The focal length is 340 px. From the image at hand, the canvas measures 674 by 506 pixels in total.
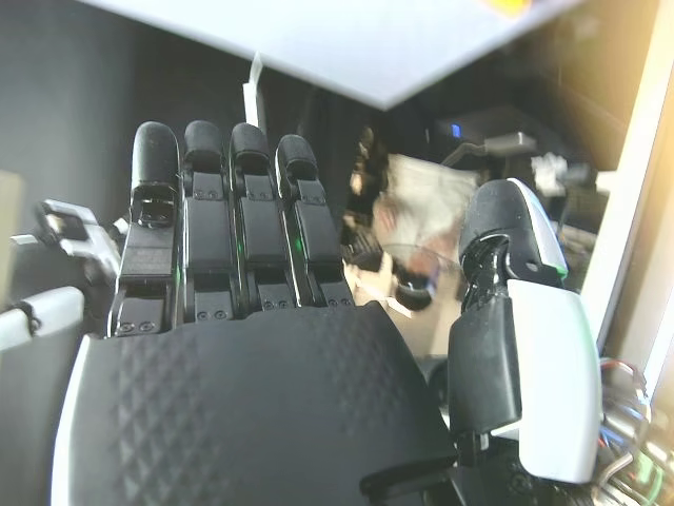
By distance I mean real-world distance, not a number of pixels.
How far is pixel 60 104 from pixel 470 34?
621 mm

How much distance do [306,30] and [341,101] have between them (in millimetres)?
570

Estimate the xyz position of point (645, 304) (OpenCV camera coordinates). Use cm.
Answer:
(34.9, 3.5, 37.0)

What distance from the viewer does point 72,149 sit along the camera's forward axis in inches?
21.65

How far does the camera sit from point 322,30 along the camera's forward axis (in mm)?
345

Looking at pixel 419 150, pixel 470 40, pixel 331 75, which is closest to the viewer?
pixel 470 40

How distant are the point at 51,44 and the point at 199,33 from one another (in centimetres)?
31.3

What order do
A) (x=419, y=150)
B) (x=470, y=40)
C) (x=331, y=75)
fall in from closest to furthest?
1. (x=470, y=40)
2. (x=331, y=75)
3. (x=419, y=150)

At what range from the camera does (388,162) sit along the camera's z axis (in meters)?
1.354

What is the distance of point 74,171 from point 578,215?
1.604 meters

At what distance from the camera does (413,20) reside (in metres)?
0.300

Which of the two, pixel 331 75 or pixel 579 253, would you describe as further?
pixel 579 253

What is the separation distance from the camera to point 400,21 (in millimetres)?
306

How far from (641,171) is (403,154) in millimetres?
963

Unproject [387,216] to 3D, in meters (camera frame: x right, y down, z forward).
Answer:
(0.187, -0.229, 1.362)

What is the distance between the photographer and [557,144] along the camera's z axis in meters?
0.837

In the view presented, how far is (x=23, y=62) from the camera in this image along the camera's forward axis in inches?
19.09

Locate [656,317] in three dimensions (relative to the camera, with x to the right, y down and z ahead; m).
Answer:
(0.353, 0.049, 0.358)

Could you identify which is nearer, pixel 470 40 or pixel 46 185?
pixel 470 40

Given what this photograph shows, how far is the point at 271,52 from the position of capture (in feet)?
1.348

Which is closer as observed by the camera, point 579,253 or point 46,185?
point 46,185

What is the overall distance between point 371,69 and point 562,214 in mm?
1258

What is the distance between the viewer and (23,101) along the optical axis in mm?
497
